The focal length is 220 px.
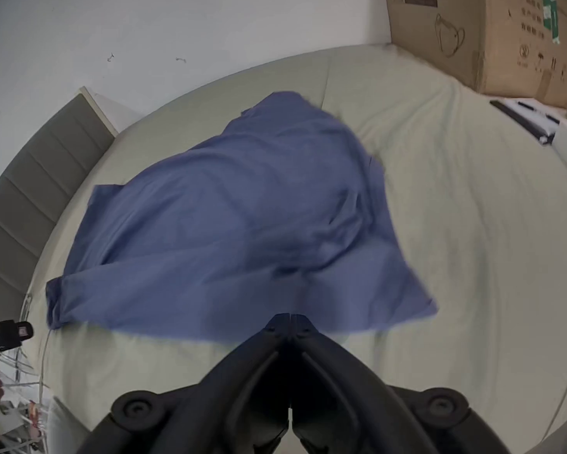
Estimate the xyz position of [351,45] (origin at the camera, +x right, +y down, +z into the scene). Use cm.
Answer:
(27.7, -74.9, 68.3)

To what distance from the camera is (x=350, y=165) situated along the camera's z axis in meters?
0.266

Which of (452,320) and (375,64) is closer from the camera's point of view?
(452,320)

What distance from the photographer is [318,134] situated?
0.318 m

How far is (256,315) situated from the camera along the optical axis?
0.194m

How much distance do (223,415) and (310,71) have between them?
713mm

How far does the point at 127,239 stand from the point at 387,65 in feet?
2.463

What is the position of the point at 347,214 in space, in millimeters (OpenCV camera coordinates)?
(68, -13, 226)

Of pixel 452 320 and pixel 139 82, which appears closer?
pixel 452 320

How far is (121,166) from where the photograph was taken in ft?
1.850

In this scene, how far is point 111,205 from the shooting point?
40.3 centimetres

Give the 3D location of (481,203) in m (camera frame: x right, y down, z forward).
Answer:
(0.229, -0.027, 0.187)

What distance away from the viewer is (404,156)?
25.6 cm

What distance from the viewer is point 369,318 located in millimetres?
165

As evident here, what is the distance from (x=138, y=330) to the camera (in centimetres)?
21.8

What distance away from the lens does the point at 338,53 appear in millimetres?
626

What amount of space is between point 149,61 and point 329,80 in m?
0.878

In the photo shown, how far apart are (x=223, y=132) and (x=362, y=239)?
342mm

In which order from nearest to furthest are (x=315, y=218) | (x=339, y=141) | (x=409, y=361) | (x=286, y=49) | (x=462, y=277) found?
(x=409, y=361) < (x=462, y=277) < (x=315, y=218) < (x=339, y=141) < (x=286, y=49)

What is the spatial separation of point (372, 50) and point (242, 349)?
92.2 cm

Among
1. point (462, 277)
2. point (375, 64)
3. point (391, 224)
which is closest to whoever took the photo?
point (462, 277)

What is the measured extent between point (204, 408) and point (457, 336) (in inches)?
7.53
